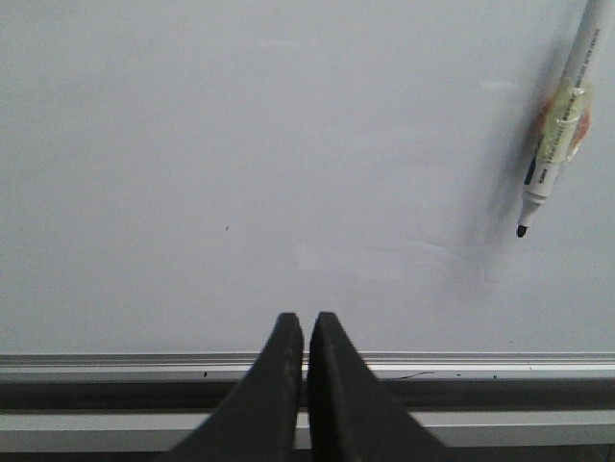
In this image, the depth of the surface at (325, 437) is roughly 3.0 inches.
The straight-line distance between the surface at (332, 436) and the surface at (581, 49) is 10.1 inches.
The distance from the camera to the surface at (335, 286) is 11.7 inches.
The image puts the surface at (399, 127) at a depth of 10.4 inches.
